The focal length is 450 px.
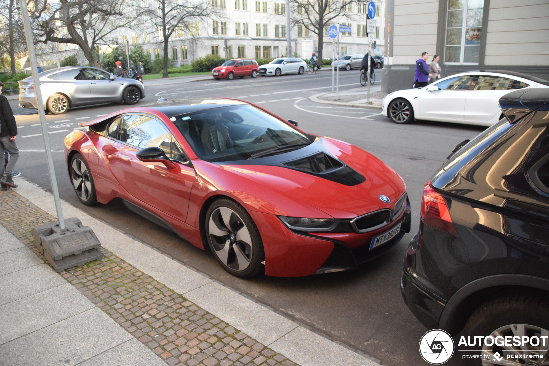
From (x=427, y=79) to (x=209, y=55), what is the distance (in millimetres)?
38184

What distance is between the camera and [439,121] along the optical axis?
12172mm

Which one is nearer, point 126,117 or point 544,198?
point 544,198

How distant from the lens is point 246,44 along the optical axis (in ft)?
220

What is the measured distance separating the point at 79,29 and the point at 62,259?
4089 centimetres

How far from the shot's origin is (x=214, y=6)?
2351 inches

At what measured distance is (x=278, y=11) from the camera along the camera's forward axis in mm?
69312

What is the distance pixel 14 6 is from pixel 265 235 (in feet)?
129

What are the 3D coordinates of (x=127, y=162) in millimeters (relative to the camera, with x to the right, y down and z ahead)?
(-1637, -224, 5039)

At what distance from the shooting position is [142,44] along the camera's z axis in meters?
70.2

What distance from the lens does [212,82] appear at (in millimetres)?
33125

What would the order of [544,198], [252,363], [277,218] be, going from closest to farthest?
[544,198]
[252,363]
[277,218]

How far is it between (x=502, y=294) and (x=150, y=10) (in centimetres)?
4547

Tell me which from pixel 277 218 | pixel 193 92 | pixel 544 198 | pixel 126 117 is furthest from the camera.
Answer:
pixel 193 92

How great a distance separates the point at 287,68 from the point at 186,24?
1281 centimetres

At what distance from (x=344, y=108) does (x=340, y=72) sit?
30601 millimetres

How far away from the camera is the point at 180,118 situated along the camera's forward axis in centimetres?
477

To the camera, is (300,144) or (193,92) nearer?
(300,144)

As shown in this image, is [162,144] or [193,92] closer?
[162,144]

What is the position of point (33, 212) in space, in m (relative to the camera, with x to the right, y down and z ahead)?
(-3.18, 0.39, 5.95)

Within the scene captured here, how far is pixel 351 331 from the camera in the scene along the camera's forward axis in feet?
10.6

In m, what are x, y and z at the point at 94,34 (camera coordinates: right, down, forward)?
(-15.53, -12.84, 38.97)

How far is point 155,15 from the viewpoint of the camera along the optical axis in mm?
43844
